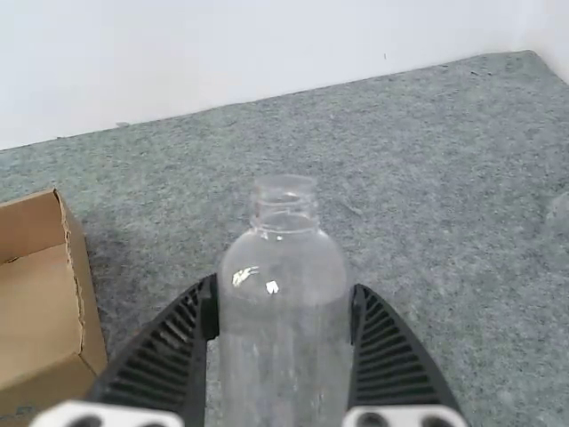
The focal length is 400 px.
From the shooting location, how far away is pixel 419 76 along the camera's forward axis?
0.54 meters

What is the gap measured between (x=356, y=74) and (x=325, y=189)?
22.7 centimetres

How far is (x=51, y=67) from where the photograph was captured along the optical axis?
0.41 m

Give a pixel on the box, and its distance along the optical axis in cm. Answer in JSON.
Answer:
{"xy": [36, 285], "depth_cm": 31.2}

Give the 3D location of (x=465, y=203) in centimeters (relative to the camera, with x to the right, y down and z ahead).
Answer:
(15.5, -1.0, 36.0)

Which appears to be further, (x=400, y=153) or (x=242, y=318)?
(x=400, y=153)

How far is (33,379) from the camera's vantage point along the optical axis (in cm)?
20.4

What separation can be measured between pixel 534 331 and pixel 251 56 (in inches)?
15.50

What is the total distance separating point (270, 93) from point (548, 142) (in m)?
0.32

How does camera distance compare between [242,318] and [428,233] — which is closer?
[242,318]

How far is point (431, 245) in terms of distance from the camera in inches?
12.87

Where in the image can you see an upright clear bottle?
(283, 258)

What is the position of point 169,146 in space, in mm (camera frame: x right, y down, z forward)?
(-136, -75, 444)

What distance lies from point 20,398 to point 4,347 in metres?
0.09

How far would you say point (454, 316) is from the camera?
280mm

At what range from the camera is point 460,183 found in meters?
0.38

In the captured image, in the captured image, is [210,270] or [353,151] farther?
[353,151]

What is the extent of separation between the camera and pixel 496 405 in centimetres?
23.8

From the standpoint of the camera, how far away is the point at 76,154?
0.44m
